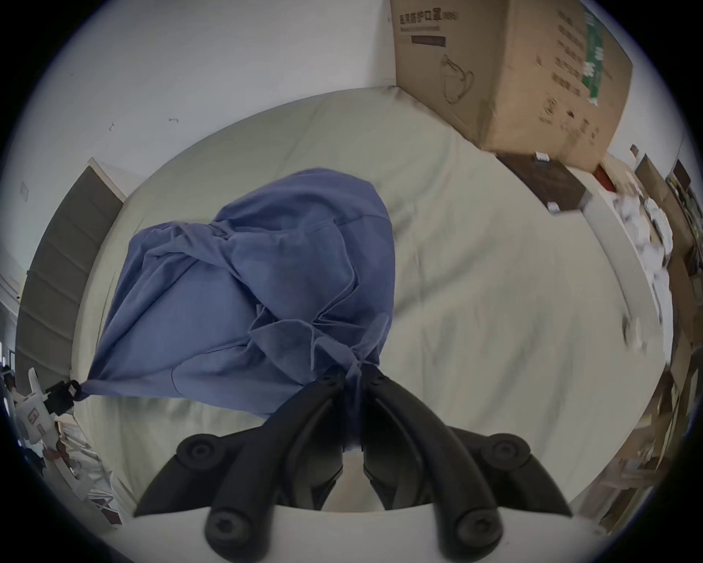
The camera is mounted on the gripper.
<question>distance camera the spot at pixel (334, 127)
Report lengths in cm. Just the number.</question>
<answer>37.7</answer>
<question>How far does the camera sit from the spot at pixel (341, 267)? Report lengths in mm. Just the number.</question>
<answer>170</answer>
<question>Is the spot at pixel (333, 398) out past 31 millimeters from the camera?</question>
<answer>Yes</answer>
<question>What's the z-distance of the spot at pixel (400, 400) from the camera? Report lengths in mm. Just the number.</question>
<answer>71</answer>
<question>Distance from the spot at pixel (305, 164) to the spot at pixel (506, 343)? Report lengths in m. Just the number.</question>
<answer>0.379</answer>
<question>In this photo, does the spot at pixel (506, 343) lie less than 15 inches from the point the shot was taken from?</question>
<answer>Yes</answer>
